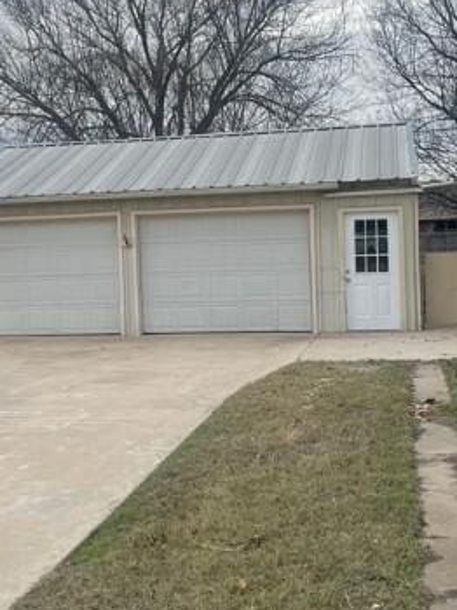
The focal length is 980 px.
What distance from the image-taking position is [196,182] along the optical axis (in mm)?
16734

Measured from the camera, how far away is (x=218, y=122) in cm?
3019

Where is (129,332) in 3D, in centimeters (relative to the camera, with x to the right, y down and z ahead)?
(-170, 46, 1679)

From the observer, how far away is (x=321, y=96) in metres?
29.3

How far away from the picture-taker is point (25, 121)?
1145 inches

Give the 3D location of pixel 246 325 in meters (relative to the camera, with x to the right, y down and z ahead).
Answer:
(0.30, 0.33, 16.61)

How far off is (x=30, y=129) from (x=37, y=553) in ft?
83.3

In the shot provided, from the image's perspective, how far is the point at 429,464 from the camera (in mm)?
6808

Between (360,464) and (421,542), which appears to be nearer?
(421,542)

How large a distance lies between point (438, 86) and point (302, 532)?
2290 centimetres

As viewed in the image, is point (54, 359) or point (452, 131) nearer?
point (54, 359)

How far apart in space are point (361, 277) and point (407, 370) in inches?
200

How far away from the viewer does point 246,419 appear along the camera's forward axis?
8.55 m

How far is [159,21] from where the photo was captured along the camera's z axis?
29.2m

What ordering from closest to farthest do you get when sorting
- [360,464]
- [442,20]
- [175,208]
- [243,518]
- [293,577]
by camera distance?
[293,577] → [243,518] → [360,464] → [175,208] → [442,20]

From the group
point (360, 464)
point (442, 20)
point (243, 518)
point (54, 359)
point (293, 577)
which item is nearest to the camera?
point (293, 577)

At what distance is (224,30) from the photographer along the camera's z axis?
29060 mm

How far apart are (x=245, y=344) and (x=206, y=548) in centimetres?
1007

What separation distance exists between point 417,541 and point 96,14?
1026 inches

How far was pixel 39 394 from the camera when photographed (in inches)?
419

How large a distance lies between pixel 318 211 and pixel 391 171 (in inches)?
52.9

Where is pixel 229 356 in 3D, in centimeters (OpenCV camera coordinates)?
(0, 71, 1361)

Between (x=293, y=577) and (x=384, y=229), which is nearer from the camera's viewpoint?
(x=293, y=577)
